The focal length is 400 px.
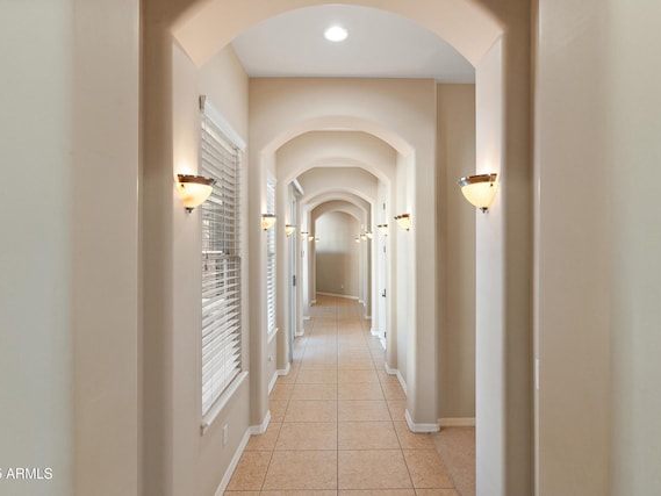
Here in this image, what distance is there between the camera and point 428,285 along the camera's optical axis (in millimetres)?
3965

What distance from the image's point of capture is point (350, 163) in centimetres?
669

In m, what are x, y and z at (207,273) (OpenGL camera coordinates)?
(-0.85, -0.18, -2.83)

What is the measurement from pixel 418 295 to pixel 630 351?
324cm

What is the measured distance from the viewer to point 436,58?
142 inches

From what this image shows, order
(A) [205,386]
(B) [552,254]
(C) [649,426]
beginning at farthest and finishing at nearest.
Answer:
(A) [205,386]
(B) [552,254]
(C) [649,426]

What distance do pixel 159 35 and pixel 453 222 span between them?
3.13 metres

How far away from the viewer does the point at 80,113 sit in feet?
2.80

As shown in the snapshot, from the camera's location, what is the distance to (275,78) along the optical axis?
4.04 m

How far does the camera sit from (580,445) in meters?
0.90

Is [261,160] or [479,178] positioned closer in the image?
[479,178]

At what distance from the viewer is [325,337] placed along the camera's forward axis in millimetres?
8740

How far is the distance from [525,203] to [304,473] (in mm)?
2728

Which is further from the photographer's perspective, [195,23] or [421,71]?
[421,71]

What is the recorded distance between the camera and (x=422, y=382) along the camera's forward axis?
13.2ft

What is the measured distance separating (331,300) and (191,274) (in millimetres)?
12956

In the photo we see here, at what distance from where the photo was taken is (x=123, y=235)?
1014mm

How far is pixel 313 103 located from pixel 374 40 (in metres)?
0.95

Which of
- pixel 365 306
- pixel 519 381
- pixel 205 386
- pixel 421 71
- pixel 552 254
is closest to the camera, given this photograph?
pixel 552 254

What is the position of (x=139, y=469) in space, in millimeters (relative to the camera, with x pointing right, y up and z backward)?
(-911, -1064, -1965)

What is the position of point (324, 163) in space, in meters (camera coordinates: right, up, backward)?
(-0.09, 1.41, -6.71)

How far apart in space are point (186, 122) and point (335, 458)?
2.99 m

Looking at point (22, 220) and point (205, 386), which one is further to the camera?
point (205, 386)
